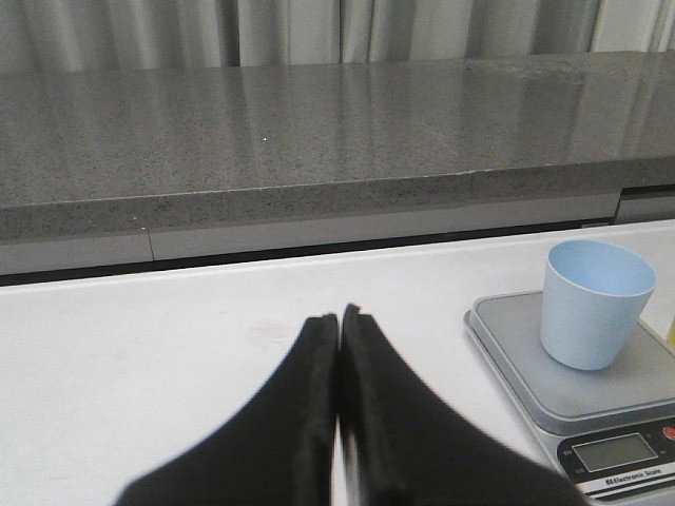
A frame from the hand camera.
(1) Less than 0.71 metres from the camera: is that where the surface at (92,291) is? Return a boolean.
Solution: true
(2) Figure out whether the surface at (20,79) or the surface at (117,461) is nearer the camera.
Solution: I'd say the surface at (117,461).
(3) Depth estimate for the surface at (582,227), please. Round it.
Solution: Around 0.69 metres.
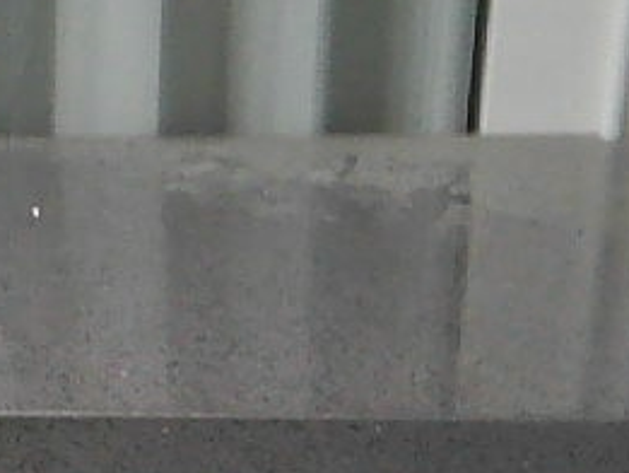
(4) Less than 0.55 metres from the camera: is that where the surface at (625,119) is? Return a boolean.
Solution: false
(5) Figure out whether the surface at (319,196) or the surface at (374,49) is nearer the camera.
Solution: I'd say the surface at (319,196).
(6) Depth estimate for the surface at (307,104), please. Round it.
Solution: Around 1.18 metres.
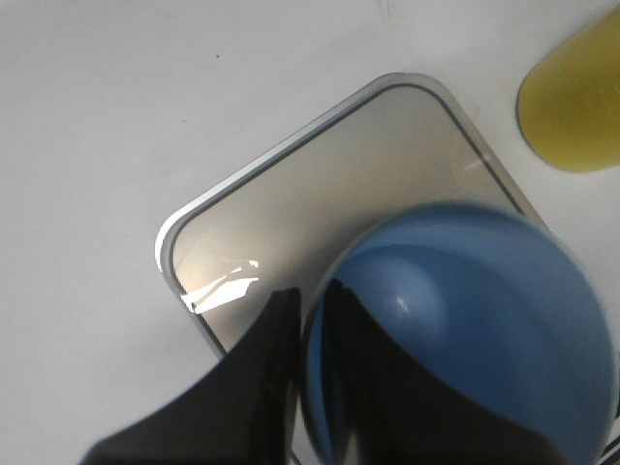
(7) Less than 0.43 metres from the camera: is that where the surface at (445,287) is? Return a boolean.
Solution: true
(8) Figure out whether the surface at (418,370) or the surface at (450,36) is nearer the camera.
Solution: I'd say the surface at (418,370).
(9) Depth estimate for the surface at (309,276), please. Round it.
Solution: Around 0.19 metres.
